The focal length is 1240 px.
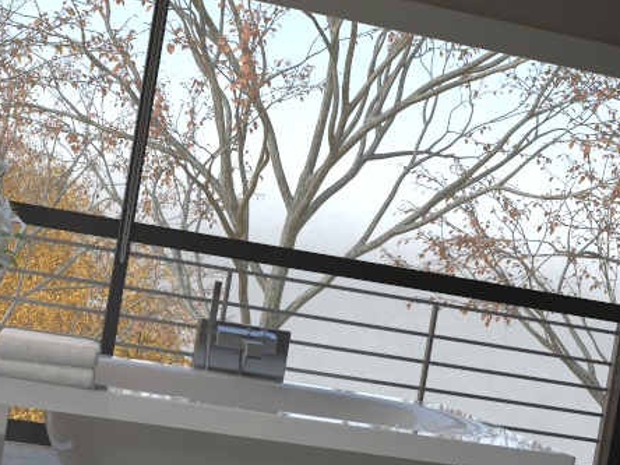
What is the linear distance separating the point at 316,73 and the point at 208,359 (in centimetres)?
305

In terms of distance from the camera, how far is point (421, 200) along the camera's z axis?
25.8ft

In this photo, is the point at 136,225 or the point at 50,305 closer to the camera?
the point at 136,225

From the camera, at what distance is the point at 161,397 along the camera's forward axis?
387cm

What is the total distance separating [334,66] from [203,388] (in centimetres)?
1326

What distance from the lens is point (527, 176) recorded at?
8159 mm

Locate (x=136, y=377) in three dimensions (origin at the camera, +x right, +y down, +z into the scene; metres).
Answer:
(-0.70, 0.58, 4.94)

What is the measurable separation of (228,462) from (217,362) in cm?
116

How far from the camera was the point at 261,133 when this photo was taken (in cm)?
763

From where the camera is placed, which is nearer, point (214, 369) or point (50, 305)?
point (214, 369)

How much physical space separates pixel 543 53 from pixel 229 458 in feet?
9.64

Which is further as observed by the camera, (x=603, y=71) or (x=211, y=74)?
(x=211, y=74)

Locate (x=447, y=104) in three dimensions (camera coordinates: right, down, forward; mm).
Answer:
(881, -818, 8028)

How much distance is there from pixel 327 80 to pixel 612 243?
37.6 feet

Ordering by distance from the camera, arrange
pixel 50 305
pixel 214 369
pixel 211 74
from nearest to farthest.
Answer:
pixel 214 369, pixel 50 305, pixel 211 74

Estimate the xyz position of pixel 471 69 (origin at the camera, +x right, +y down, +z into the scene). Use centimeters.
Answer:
(249, -251, 1941)

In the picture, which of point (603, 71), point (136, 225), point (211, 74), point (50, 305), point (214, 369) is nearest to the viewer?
point (214, 369)

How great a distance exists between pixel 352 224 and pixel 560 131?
5.43 feet

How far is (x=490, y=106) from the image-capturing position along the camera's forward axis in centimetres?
817

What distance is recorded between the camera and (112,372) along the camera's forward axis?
16.1 ft

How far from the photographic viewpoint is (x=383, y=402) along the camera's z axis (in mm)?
5153

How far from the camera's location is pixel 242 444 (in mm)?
4105

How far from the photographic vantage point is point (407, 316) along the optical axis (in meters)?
7.71
